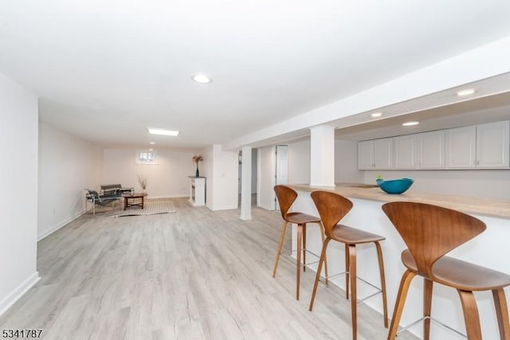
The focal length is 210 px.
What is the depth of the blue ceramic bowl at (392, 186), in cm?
187.2
